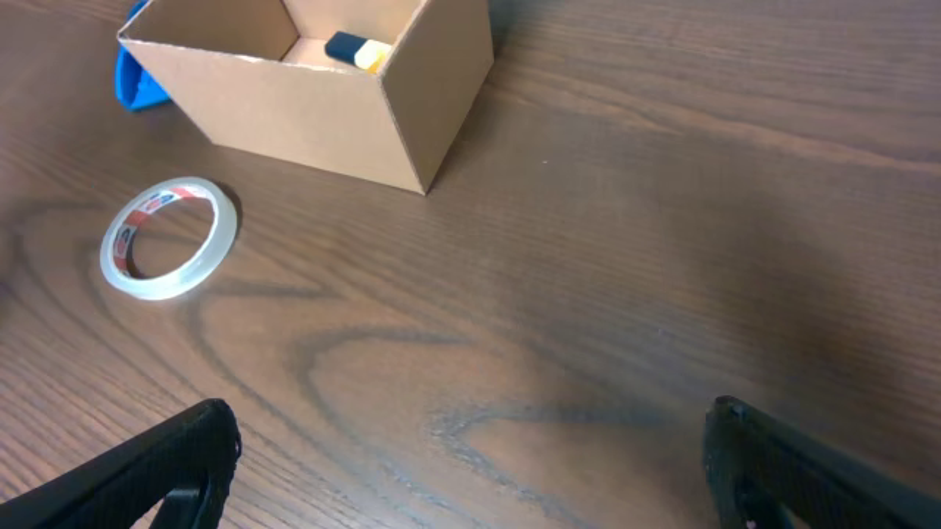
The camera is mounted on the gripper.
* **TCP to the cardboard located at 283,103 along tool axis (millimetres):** 225
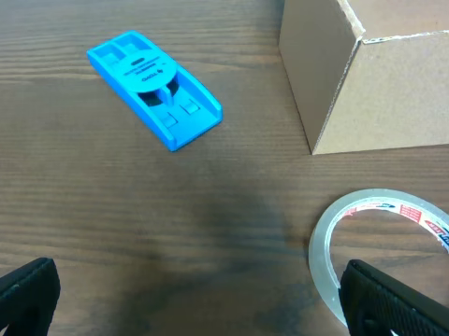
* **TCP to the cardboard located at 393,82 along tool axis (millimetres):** 103
